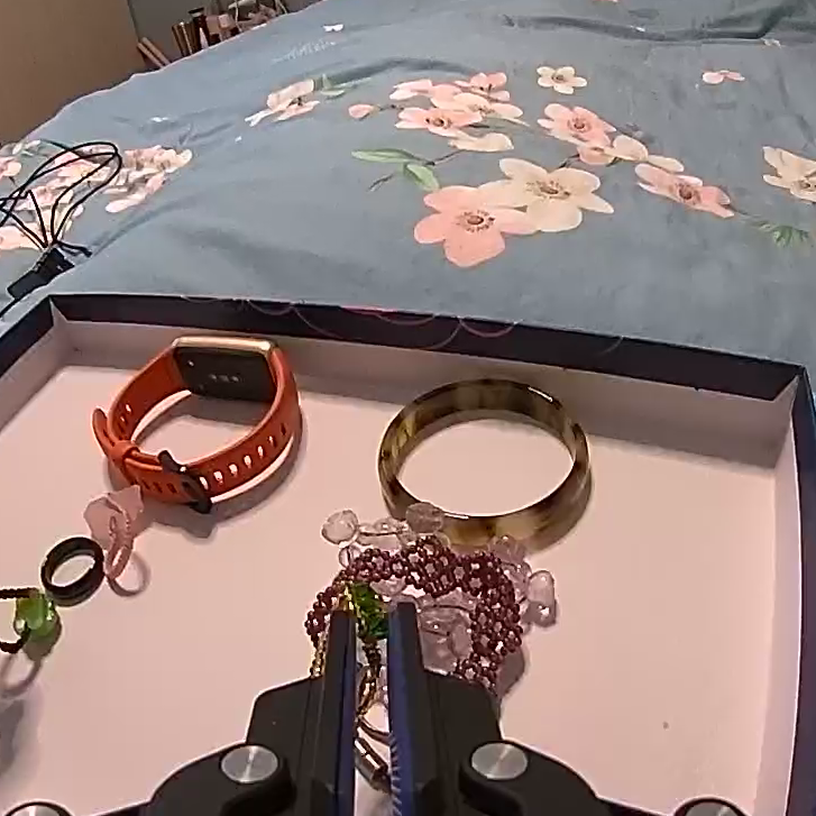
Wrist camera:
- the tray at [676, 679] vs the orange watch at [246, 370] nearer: The tray.
